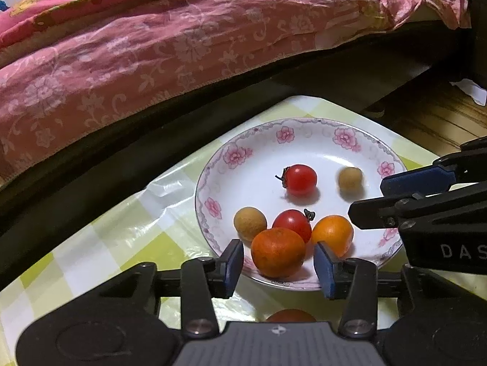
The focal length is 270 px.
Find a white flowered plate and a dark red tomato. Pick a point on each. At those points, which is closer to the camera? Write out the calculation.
White flowered plate: pixel (238, 178), depth ≈ 25.2 cm
Dark red tomato: pixel (298, 179), depth ≈ 22.7 cm
Comparison: 22.7 < 25.2
Answer: dark red tomato
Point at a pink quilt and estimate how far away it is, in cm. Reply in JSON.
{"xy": [118, 37], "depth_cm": 20.2}
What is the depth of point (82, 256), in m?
0.20
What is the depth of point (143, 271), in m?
0.08
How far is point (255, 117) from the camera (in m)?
0.32
